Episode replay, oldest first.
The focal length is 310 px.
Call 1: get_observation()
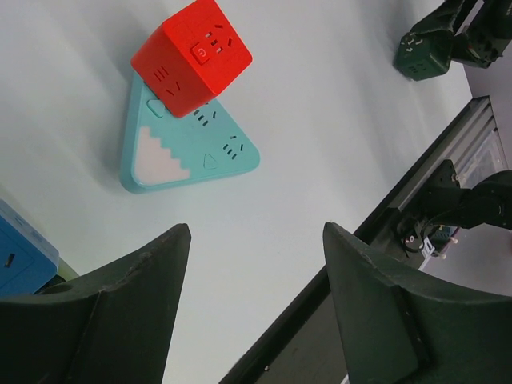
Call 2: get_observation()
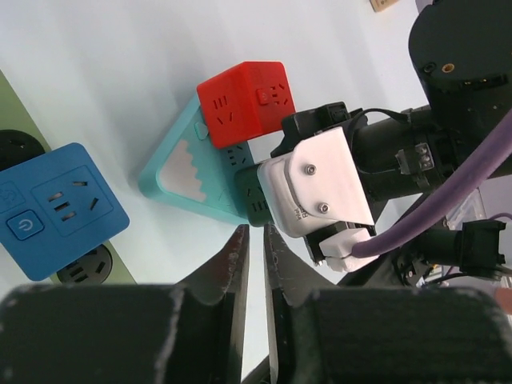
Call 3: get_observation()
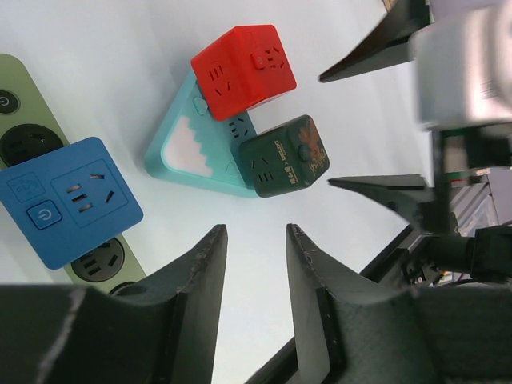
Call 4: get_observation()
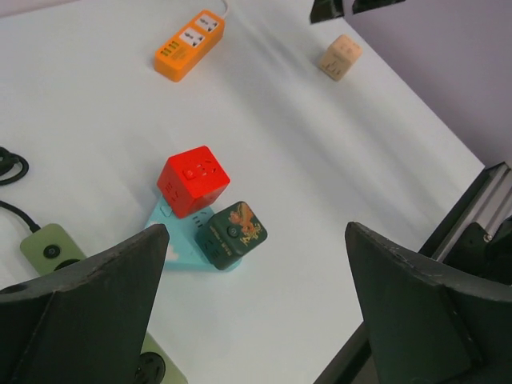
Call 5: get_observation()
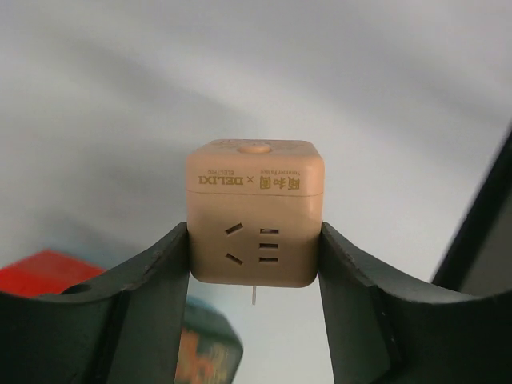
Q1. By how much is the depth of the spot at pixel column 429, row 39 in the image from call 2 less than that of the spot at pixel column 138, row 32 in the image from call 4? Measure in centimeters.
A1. 39.1 centimetres

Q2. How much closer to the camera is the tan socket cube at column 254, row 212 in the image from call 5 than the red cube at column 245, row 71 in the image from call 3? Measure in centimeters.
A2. 11.1 centimetres

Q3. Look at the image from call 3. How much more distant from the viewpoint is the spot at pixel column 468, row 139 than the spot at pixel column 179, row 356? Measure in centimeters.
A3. 11.8 centimetres

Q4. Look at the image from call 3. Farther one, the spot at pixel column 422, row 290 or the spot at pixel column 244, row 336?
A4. the spot at pixel column 244, row 336

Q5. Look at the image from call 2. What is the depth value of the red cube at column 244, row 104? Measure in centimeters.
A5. 24.7 centimetres

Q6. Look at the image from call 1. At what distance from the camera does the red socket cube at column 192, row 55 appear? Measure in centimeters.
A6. 21.6 centimetres

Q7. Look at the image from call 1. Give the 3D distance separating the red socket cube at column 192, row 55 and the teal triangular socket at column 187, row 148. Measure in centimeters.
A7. 8.3 centimetres

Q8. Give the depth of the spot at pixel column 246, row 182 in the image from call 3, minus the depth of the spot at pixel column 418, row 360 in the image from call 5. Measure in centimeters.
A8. 24.1 centimetres

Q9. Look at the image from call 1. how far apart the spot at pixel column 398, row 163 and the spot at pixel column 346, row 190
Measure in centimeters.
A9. 12.7 centimetres

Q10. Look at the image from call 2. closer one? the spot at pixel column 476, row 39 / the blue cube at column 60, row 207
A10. the spot at pixel column 476, row 39

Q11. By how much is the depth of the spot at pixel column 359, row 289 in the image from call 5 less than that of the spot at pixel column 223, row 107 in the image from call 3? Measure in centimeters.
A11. 18.5 centimetres

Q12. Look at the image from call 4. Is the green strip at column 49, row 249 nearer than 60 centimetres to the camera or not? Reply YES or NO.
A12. YES

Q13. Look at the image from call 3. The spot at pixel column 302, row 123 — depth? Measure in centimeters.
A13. 28.2 centimetres

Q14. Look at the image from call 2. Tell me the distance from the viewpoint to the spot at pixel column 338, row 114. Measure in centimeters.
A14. 22.1 centimetres

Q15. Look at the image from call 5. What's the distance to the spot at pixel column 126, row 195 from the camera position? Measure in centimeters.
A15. 24.0 centimetres

